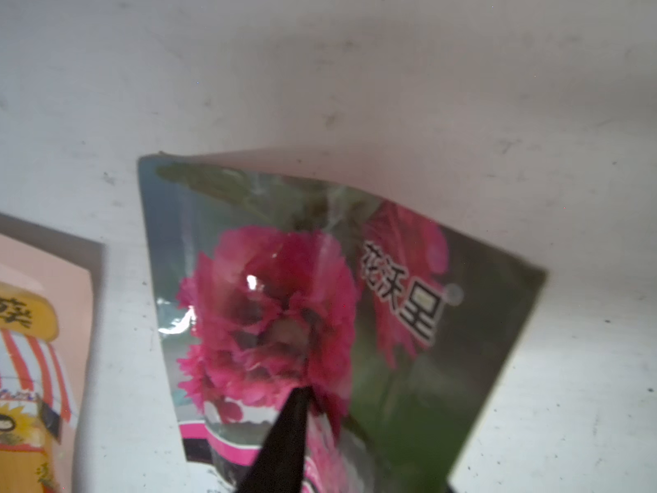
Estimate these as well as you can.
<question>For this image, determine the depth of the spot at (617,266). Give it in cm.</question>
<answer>Roughly 8.7 cm from the viewpoint.</answer>
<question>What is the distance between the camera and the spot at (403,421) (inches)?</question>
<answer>2.2 in from the camera.</answer>
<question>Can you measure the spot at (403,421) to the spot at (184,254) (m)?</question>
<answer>Approximately 0.077 m.</answer>
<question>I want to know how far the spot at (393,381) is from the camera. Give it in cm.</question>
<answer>It's about 6.0 cm away.</answer>
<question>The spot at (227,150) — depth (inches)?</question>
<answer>Roughly 3.2 in.</answer>
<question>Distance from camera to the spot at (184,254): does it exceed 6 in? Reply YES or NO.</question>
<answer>NO.</answer>
